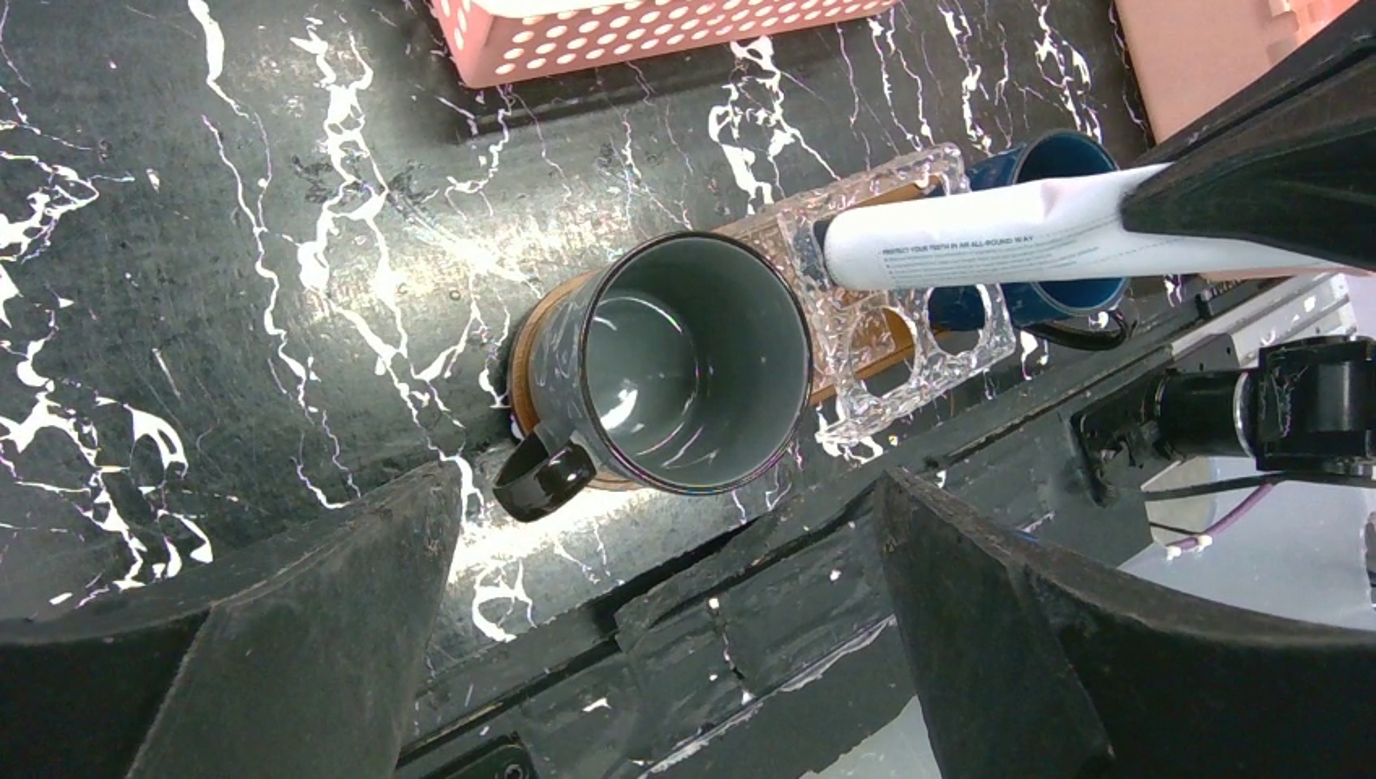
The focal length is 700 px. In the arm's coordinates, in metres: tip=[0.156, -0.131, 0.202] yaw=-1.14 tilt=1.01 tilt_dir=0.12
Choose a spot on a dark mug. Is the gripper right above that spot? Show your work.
Dark mug: at (670, 352)
Where the gripper would land: (548, 465)
Error right in the picture ~ 0.074 m
Error up in the picture ~ 0.048 m
Picture right, in the arm's axes = (cos(yaw), sin(yaw)) = (cos(-1.14), sin(-1.14)) = (0.418, -0.909)
Picture up, in the arm's axes = (-sin(yaw), cos(yaw)) = (0.909, 0.418)
Move = error right * picture right + error up * picture up = 0.074 * (0.418, -0.909) + 0.048 * (0.909, 0.418) = (0.075, -0.047) m
New position = tip + move = (0.156, -0.131) + (0.075, -0.047) = (0.231, -0.178) m
Length of the move = sqrt(0.075**2 + (-0.047)**2) = 0.089 m
Lined up (within 0.02 m)? 0.089 >= 0.02, so no
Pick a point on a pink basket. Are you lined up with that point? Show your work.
Pink basket: at (518, 39)
Where the gripper would land: (548, 465)
Error right in the picture ~ -0.003 m
Error up in the picture ~ 0.165 m
Picture right, in the arm's axes = (cos(yaw), sin(yaw)) = (cos(-1.14), sin(-1.14)) = (0.418, -0.909)
Picture up, in the arm's axes = (-sin(yaw), cos(yaw)) = (0.909, 0.418)
Move = error right * picture right + error up * picture up = -0.003 * (0.418, -0.909) + 0.165 * (0.909, 0.418) = (0.149, 0.072) m
New position = tip + move = (0.156, -0.131) + (0.149, 0.072) = (0.305, -0.059) m
Length of the move = sqrt(0.149**2 + 0.072**2) = 0.165 m
Lined up (within 0.02 m)? 0.165 >= 0.02, so no
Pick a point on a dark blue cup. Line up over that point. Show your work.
Dark blue cup: at (1068, 154)
Where the gripper would land: (548, 465)
Error right in the picture ~ 0.255 m
Error up in the picture ~ 0.147 m
Picture right, in the arm's axes = (cos(yaw), sin(yaw)) = (cos(-1.14), sin(-1.14)) = (0.418, -0.909)
Picture up, in the arm's axes = (-sin(yaw), cos(yaw)) = (0.909, 0.418)
Move = error right * picture right + error up * picture up = 0.255 * (0.418, -0.909) + 0.147 * (0.909, 0.418) = (0.240, -0.170) m
New position = tip + move = (0.156, -0.131) + (0.240, -0.170) = (0.396, -0.301) m
Length of the move = sqrt(0.240**2 + (-0.170)**2) = 0.294 m
Lined up before moving (within 0.02 m)? 0.294 >= 0.02, so no
